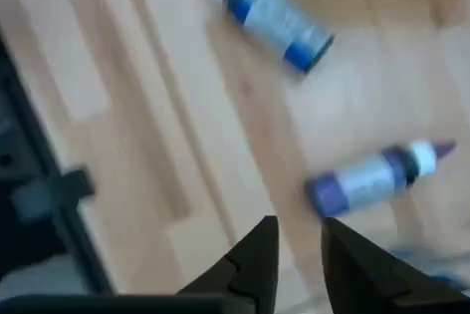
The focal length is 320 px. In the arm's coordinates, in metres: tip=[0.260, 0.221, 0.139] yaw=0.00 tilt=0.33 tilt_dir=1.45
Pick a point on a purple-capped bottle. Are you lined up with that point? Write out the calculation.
Purple-capped bottle: at (374, 177)
Going straight down, the gripper lands at: (275, 190)
Offset right in the image ≈ 0.069 m
Offset up in the image ≈ 0.012 m
Image right, in the arm's axes = (cos(yaw), sin(yaw)) = (cos(0.00), sin(0.00)) = (1.000, 0.000)
Image up, in the arm's axes = (-sin(yaw), cos(yaw)) = (0.000, 1.000)
Move = offset right × image right + offset up × image up = 0.069 × (1.000, 0.000) + 0.012 × (0.000, 1.000) = (0.069, 0.012) m
Goal = tip + move = (0.260, 0.221) + (0.069, 0.012) = (0.329, 0.233) m
Distance to move = √(0.069² + 0.012²) = 0.070 m
Lined up (within 0.02 m)? 0.070 ≥ 0.02, so no
